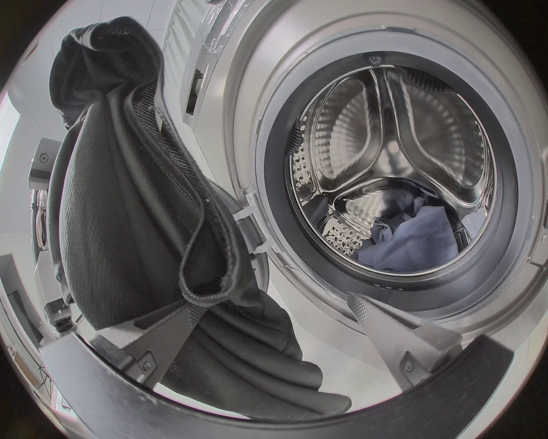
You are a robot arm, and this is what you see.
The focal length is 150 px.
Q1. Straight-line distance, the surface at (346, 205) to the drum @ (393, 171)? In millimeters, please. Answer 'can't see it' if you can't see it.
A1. Around 191 mm.

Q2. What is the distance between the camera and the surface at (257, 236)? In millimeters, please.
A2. Around 289 mm.

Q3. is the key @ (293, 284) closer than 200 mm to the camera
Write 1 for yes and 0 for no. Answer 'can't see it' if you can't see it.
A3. can't see it

